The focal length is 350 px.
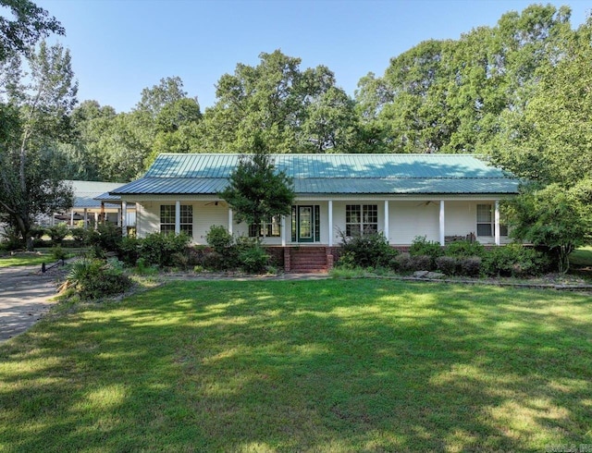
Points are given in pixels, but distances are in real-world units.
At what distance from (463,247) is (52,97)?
2413 cm

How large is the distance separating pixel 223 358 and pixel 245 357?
0.96 ft

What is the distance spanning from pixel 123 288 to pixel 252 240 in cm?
523

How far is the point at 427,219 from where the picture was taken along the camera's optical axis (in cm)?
1648

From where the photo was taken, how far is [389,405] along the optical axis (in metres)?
3.49

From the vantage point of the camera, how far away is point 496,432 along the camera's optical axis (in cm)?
308

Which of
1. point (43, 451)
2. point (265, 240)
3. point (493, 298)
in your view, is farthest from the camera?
point (265, 240)

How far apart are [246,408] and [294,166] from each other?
16266 mm

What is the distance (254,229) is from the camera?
16.2m

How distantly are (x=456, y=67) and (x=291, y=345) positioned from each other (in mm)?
33047

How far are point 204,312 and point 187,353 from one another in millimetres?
1994

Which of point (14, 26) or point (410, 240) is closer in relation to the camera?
point (14, 26)

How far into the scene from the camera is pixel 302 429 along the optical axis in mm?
3111

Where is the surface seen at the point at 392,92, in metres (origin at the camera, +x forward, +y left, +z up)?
(37.34, -10.36, 14.33)

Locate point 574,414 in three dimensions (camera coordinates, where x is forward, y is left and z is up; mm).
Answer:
(3354, -2685, -1812)

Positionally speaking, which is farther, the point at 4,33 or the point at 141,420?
the point at 4,33

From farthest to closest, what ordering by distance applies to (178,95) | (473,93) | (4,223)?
(178,95)
(473,93)
(4,223)

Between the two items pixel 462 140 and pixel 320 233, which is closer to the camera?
pixel 320 233

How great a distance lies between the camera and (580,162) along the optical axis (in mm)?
10344

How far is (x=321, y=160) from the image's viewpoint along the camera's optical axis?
64.1 feet

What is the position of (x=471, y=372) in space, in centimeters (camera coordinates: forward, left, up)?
(424, -213, -177)

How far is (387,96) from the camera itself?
124ft

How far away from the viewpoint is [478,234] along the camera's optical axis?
16.4 meters
